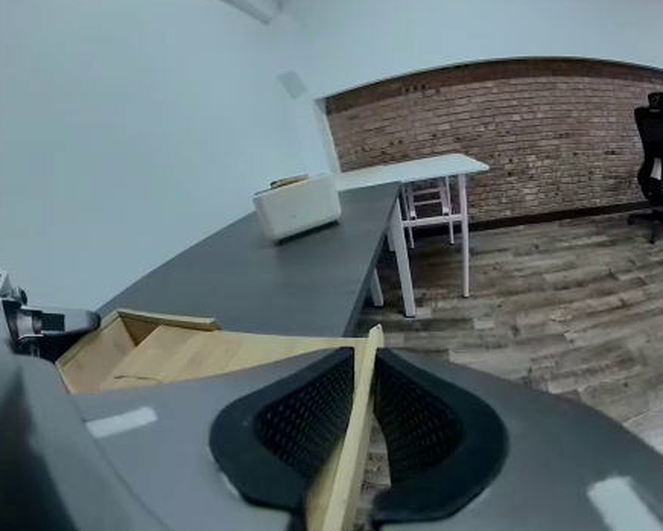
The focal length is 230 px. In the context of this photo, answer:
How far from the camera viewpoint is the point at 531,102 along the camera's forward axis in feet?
3.69

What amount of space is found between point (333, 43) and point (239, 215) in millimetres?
1547

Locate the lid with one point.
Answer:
[336,470]

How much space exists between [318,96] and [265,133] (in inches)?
26.35

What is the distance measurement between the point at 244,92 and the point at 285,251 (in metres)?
1.24

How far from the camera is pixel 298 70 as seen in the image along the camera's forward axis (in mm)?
1522

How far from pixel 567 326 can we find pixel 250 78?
225.3cm

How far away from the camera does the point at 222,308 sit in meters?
0.37

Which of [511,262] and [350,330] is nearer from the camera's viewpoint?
[350,330]

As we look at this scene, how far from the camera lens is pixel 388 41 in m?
1.21

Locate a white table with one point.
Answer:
[415,172]

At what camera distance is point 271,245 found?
23.53 inches

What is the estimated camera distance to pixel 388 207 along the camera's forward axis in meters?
0.61

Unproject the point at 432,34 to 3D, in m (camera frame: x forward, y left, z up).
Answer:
(1.077, -0.670, 1.667)

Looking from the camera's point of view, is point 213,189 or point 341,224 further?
point 213,189

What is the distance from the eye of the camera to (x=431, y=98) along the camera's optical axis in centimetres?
141.9

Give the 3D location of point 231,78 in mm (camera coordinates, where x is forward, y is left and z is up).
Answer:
(1038, 606, 1036)

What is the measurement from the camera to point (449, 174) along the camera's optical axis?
873mm

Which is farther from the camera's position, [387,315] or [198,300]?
[387,315]
